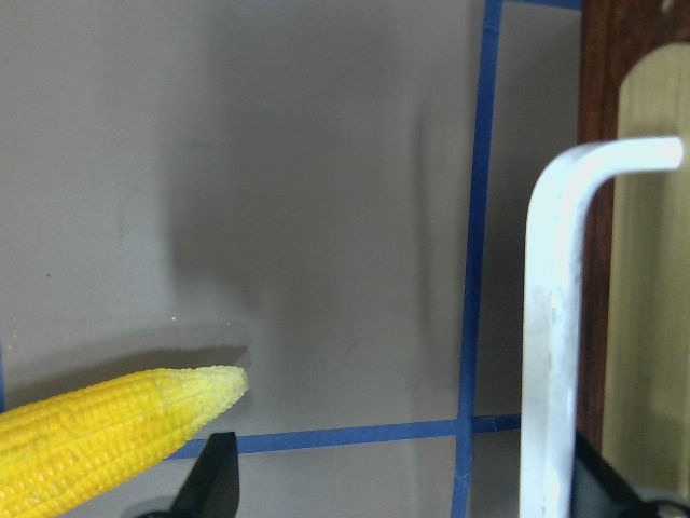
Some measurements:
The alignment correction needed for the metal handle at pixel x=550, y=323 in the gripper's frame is 4.1 cm right and 4.4 cm up.
